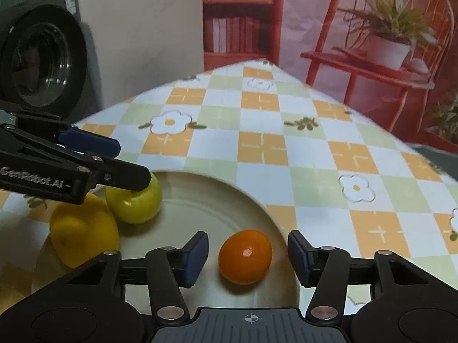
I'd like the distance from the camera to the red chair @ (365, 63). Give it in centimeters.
Looks like 66cm.
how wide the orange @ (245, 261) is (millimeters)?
36mm
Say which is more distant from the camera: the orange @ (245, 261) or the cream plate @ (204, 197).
I'd go with the cream plate.
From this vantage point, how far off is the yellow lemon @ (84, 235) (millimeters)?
About 146mm.
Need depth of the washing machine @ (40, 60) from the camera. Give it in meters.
It's about 0.75m away.
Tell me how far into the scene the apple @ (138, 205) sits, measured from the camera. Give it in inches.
About 7in.
